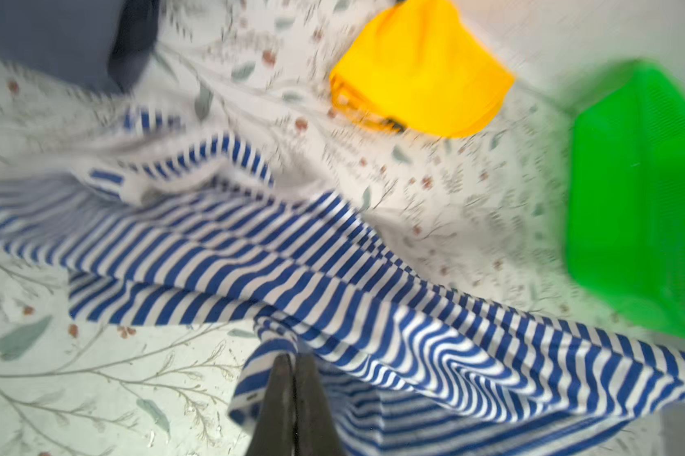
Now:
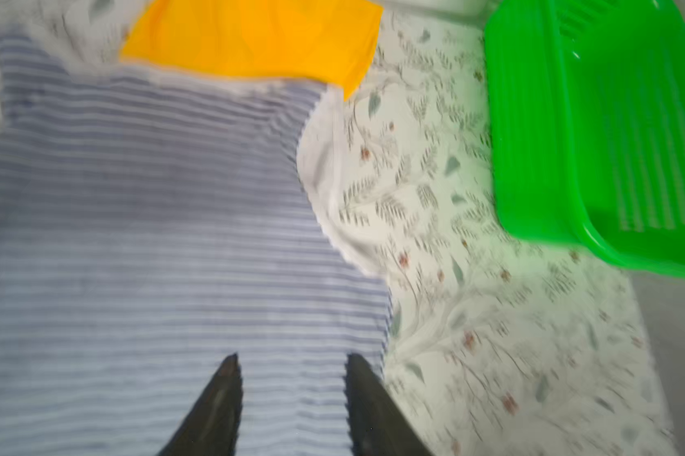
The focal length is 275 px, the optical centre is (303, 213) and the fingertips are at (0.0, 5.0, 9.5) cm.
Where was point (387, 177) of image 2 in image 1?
[495, 199]
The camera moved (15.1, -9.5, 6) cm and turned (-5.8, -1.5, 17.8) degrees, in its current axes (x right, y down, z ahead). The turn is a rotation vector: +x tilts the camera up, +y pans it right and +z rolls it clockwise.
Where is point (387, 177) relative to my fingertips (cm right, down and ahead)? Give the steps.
Same point in image 1: (495, 199)
Lens distortion: small
Corrected for the turn = (495, 199) rotated by (5.8, 1.5, -17.8) degrees = (492, 109)
Parallax in x = 492 - 387 = 105 px
Pixels from centre = 492 - 303 = 189 px
Depth = (focal length * move right - pixels from centre * move ahead) / parallax = (275 * 15.1 - 189 * 6) / 105 = (4152.5 - 1134) / 105 = 3018.5 / 105 = 28.7 cm
Right of the camera ~ 8.9 cm
Down from the camera ~ -3.6 cm
Offset = (right, down, depth) - fingertips = (8.9, -3.6, 28.7) - (0.0, 5.0, 9.5) = (8.9, -8.6, 19.2) cm
Between the fingers? no
